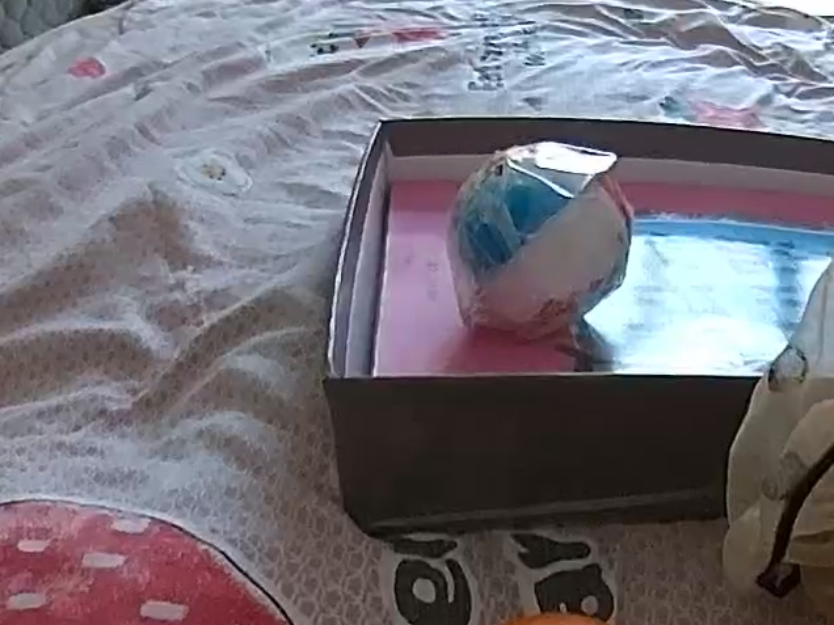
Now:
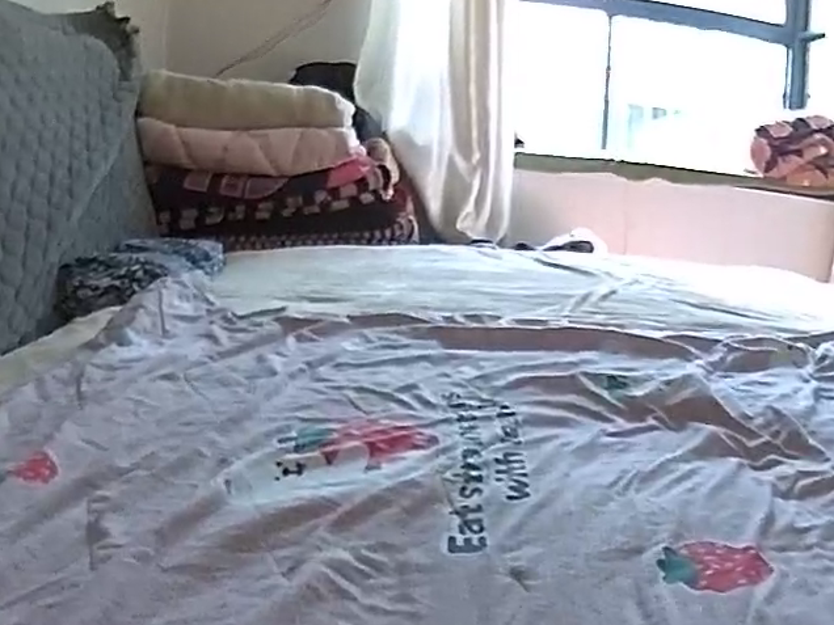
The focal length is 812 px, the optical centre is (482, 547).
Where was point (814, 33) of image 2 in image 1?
out of view
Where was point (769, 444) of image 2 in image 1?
[775, 66]
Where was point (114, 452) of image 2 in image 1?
[158, 54]
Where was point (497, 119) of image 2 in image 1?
out of view
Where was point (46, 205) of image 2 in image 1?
out of view
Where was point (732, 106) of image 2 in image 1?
out of view
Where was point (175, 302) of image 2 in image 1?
out of view
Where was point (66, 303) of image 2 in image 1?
out of view
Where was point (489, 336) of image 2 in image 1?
out of view
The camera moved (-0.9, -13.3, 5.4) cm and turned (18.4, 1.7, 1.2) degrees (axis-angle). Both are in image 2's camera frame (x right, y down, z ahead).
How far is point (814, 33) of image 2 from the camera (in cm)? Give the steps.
Same point in image 1: out of view, so can't triangulate
Depth by eye ≈ 287.4 cm
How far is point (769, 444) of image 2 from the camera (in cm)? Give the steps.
Same point in image 1: (775, 66)
Lens distortion: too large to triangulate
Depth by eye ≈ 62.9 cm
